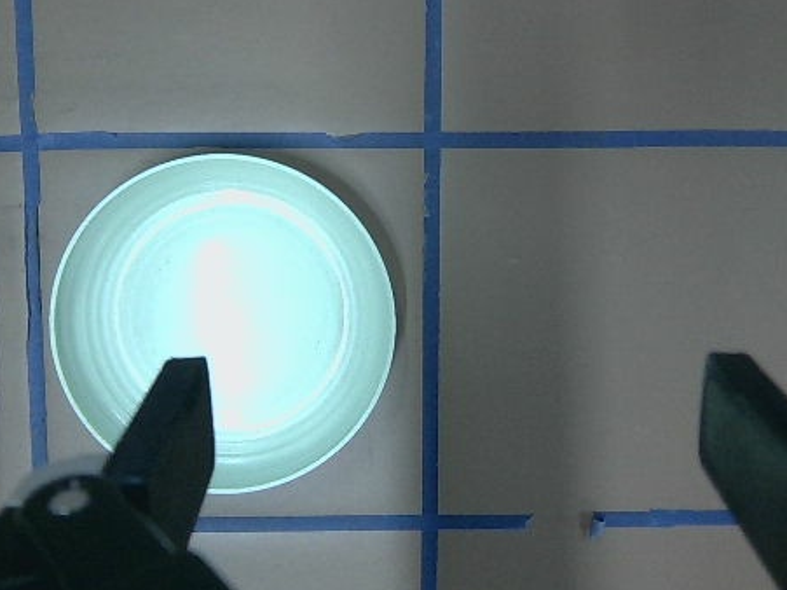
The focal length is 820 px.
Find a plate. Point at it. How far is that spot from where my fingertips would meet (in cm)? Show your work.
Where the fingertips would meet: pixel (455, 381), depth ≈ 15.9 cm
Plate: pixel (225, 257), depth ≈ 48.2 cm
Forward = object depth - fingertip depth = 48.2 - 15.9 = 32.3 cm
Right of the fingertips ≈ -11.2 cm
Down from the fingertips ≈ 0.5 cm
Straight-line distance = √(forward² + right² + down²) = √(32.3² + (-11.2)² + 0.5²) = 34.2 cm
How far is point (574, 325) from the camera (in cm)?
49.7
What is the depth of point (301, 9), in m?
0.48
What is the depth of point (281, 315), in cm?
48.6
